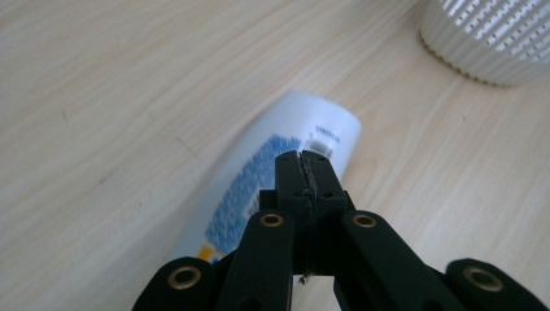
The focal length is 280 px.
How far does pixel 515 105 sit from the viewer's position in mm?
211

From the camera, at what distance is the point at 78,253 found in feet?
0.477

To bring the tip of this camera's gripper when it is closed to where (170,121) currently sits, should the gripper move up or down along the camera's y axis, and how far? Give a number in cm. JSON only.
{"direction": "up", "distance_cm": 2.9}

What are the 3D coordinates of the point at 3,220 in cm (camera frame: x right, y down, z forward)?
(-14.3, 3.4, 14.8)

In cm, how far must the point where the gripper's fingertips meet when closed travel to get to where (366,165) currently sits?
8.3

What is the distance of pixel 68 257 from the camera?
144 millimetres

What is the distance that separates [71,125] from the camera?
0.562ft

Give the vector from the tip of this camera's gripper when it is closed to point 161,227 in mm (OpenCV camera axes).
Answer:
(-72, 32, 41)

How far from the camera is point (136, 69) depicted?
19.1cm

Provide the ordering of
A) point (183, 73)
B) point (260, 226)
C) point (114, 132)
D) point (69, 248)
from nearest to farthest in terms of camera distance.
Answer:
point (260, 226) < point (69, 248) < point (114, 132) < point (183, 73)

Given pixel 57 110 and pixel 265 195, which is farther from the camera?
pixel 57 110

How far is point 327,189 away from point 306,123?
9.4 cm

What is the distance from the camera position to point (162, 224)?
0.155m

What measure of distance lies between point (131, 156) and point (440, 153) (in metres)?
0.198

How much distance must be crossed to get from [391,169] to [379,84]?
6.5 centimetres

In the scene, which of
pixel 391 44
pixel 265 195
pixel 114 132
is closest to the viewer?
pixel 265 195

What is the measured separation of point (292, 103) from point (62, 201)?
14.5 centimetres

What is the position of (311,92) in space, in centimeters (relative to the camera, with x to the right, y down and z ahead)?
(2.6, -4.4, 19.7)

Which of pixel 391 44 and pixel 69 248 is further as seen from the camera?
pixel 391 44

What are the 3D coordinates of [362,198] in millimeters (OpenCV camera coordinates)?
(53, 26, 172)

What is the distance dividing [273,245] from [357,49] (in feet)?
0.639

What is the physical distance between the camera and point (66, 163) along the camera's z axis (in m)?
0.162

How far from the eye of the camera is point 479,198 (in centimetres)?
17.9

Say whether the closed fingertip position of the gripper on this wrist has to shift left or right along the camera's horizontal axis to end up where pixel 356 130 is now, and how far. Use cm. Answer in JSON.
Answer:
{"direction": "right", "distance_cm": 4.2}

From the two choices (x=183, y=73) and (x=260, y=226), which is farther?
(x=183, y=73)

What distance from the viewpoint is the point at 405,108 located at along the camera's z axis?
0.656 ft
